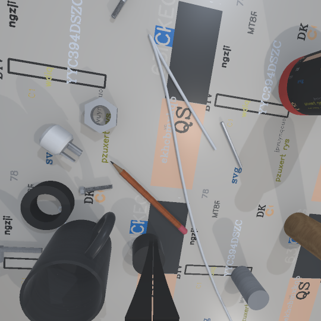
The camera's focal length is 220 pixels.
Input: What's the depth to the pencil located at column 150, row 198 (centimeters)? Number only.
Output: 26.7
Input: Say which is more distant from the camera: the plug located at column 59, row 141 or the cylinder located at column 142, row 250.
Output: cylinder
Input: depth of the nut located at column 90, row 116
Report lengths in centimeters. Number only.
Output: 23.1
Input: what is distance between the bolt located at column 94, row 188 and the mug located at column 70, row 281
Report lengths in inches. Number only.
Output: 4.4
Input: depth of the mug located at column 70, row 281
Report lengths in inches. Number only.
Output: 10.3
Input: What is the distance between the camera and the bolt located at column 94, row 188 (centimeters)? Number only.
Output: 25.7
